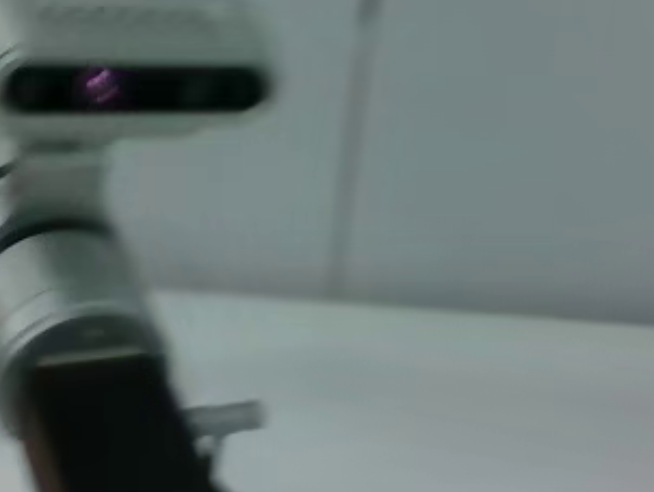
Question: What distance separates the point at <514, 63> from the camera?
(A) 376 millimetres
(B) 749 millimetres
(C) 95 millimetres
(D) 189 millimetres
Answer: (B)

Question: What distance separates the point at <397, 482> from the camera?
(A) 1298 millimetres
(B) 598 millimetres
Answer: (B)

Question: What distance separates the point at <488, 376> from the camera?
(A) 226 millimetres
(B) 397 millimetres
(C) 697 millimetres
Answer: (C)

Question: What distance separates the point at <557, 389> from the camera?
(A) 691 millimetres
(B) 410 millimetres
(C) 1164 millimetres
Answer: (A)

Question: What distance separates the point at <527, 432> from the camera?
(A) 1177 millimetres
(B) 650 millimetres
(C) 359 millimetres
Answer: (B)

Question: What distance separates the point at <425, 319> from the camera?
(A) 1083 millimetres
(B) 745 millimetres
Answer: (B)

